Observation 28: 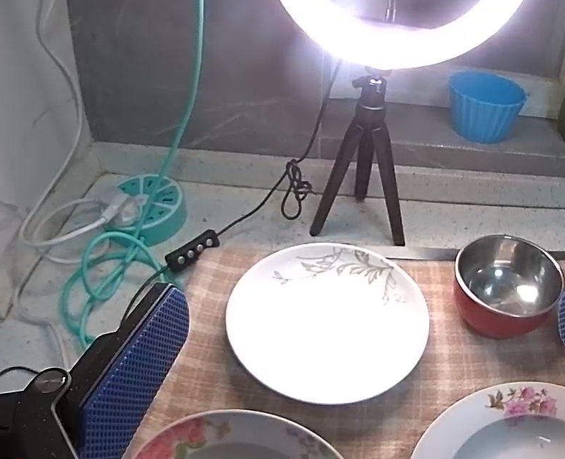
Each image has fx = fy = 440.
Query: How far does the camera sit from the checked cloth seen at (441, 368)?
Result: 360 mm.
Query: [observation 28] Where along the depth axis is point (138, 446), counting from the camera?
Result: 318 mm.
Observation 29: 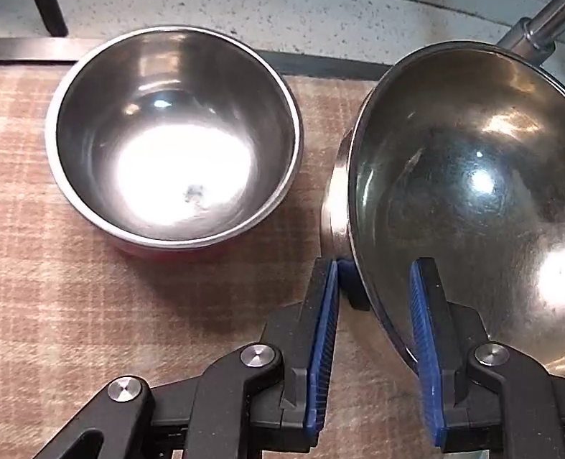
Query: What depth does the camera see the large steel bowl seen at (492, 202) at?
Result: 174 mm.
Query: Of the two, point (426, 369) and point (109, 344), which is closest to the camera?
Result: Point (426, 369).
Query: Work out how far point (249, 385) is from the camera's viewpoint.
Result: 80 mm.
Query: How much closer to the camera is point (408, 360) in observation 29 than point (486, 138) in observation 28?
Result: 418 mm.
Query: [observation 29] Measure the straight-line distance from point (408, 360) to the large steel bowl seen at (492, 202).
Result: 98 mm.
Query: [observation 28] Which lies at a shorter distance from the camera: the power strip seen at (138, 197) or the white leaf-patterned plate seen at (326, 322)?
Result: The white leaf-patterned plate.
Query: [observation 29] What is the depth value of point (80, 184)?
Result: 167 mm.
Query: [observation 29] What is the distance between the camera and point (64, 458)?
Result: 62 mm.
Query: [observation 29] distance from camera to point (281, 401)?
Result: 80 mm.
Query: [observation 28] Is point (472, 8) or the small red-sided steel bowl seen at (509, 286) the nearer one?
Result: Point (472, 8).
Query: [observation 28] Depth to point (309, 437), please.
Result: 297 mm.
